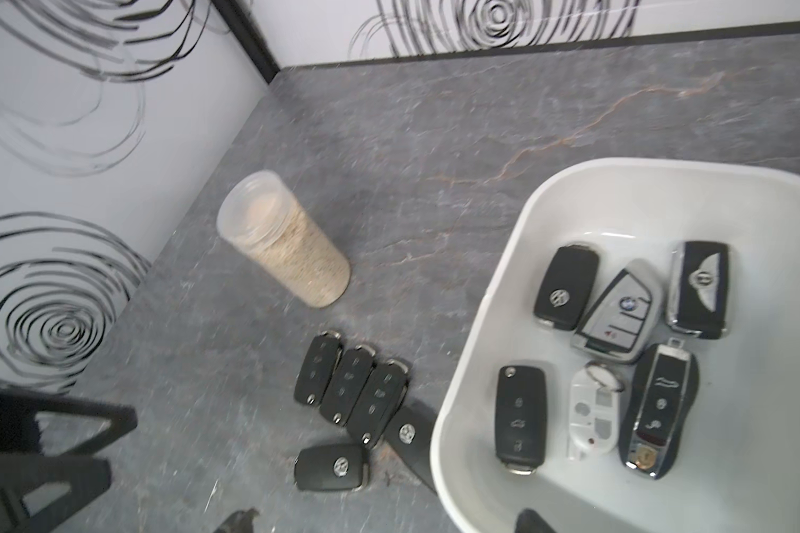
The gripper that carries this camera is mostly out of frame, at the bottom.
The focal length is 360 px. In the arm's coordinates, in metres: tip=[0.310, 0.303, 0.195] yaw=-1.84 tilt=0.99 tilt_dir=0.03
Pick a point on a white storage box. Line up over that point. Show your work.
White storage box: at (469, 384)
Going straight down, the gripper lands at: (483, 512)
Offset right in the image ≈ 0.000 m
Offset up in the image ≈ 0.070 m
Image right, in the arm's axes = (cos(yaw), sin(yaw)) = (cos(-1.84), sin(-1.84)) = (-0.266, -0.964)
Image up, in the arm's axes = (-sin(yaw), cos(yaw)) = (0.964, -0.266)
Move = offset right × image right + offset up × image up = 0.000 × (-0.266, -0.964) + 0.070 × (0.964, -0.266) = (0.067, -0.019) m
Target = tip + move = (0.310, 0.303) + (0.067, -0.019) = (0.377, 0.284) m
Length of the move = √(0.067² + (-0.019)²) = 0.070 m
Already lined up (within 0.02 m)? 0.070 ≥ 0.02, so no
